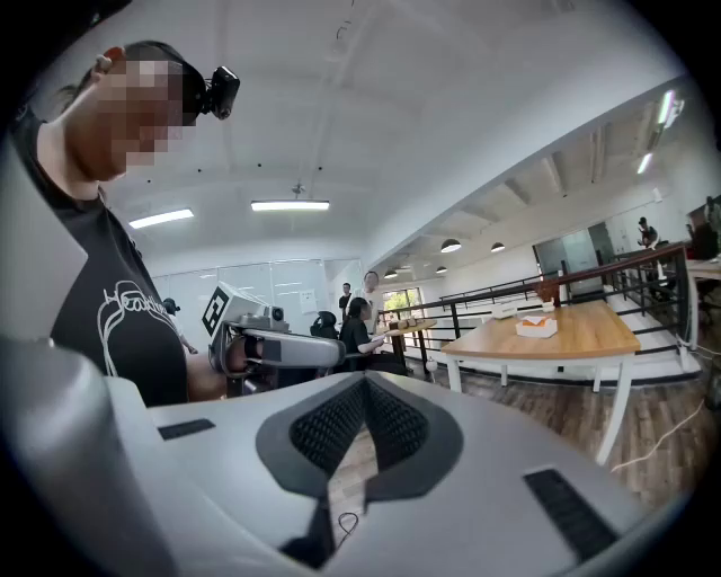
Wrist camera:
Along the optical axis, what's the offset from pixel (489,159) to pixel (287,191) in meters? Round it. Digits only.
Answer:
1.8
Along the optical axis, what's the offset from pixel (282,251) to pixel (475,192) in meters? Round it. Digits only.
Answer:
-2.0
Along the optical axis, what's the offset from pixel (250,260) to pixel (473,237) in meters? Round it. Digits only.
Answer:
3.4
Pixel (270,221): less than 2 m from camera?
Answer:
no
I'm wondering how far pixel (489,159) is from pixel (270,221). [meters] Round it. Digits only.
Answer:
4.5
